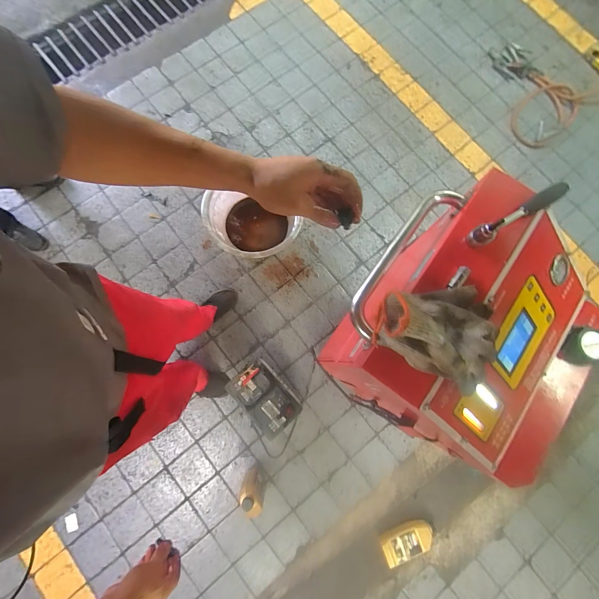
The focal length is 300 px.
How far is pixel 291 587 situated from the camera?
1212 millimetres

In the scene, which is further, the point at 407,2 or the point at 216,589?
the point at 407,2

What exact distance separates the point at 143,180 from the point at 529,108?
2.042 m

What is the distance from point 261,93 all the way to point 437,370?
172.0cm

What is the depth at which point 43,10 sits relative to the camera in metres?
1.814

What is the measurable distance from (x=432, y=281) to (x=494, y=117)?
1.645 m

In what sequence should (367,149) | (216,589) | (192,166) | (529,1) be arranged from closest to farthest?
1. (192,166)
2. (216,589)
3. (367,149)
4. (529,1)

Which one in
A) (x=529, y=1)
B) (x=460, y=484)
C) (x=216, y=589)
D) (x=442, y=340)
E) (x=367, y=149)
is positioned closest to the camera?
(x=442, y=340)

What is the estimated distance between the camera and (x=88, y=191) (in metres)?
1.470

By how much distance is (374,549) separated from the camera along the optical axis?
1224 millimetres

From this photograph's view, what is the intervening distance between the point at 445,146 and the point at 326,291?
39.31 inches

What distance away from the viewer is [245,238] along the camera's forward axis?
143.6 cm

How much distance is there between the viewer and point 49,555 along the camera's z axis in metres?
1.138

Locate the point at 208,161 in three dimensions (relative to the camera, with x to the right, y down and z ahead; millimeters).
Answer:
(-106, -160, 351)

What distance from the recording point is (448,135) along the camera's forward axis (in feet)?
5.121

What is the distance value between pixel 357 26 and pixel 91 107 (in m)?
1.973

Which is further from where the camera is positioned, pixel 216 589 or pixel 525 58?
pixel 525 58

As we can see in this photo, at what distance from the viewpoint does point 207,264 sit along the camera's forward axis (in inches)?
55.52

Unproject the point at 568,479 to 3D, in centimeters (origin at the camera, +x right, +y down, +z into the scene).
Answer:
(118.1, 79.1, 132.6)

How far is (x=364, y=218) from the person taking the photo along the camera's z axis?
146.2 centimetres

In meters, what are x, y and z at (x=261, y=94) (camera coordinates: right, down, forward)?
(-0.204, -1.087, 1.601)

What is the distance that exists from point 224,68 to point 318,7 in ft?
2.134
